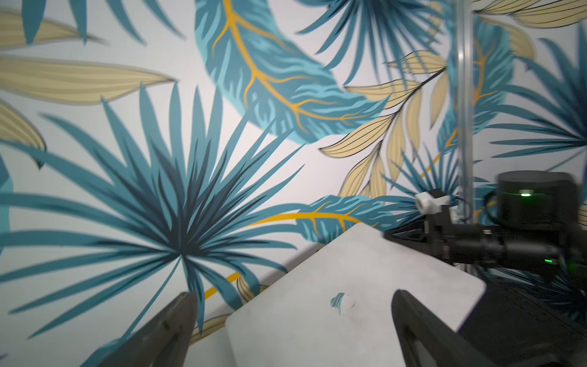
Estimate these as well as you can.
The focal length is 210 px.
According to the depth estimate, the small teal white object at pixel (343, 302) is 306 mm from the camera.
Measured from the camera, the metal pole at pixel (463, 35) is 642 mm away.
